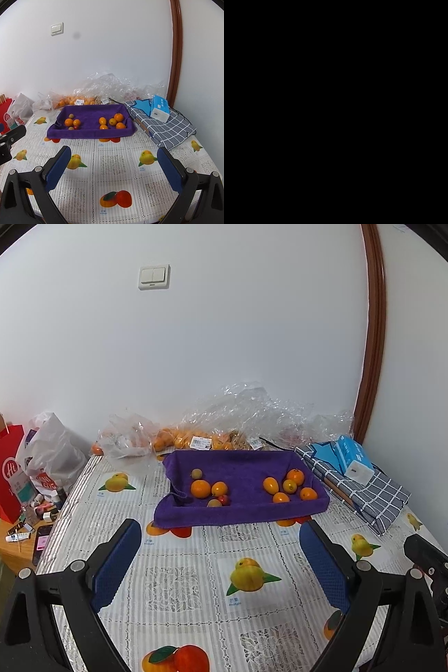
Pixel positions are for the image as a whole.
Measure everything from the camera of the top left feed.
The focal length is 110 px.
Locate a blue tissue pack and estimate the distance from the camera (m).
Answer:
(159, 110), 0.449 m

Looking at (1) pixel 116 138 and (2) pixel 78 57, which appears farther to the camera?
(2) pixel 78 57

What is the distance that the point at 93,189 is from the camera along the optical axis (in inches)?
8.98

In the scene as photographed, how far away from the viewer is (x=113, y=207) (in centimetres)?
18.2

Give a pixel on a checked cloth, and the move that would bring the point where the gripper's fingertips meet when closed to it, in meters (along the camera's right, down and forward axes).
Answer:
[162, 127], offset (0.219, 0.025, 0.302)

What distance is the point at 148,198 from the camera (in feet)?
0.648

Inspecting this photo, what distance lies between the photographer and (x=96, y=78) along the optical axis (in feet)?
2.154

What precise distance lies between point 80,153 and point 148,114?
35.4cm

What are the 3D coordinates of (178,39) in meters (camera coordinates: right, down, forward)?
(0.451, -0.509, 0.492)

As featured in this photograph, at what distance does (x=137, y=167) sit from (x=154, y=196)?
0.109 meters

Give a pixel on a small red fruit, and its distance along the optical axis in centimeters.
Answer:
(76,127), 42.6 centimeters

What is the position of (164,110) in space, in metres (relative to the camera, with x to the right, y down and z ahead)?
(0.242, -0.007, 0.449)

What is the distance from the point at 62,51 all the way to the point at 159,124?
705mm

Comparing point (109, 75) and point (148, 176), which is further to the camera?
point (109, 75)

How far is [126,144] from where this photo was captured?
14.90 inches

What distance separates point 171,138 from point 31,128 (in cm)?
66.4

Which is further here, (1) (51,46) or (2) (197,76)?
(1) (51,46)

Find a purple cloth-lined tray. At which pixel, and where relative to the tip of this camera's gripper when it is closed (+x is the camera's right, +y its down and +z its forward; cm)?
(93, 133), offset (-7.4, 3.9, 26.4)

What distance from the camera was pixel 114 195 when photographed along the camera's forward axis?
0.702 ft

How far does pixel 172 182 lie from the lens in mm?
65

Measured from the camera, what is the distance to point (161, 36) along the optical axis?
0.532m
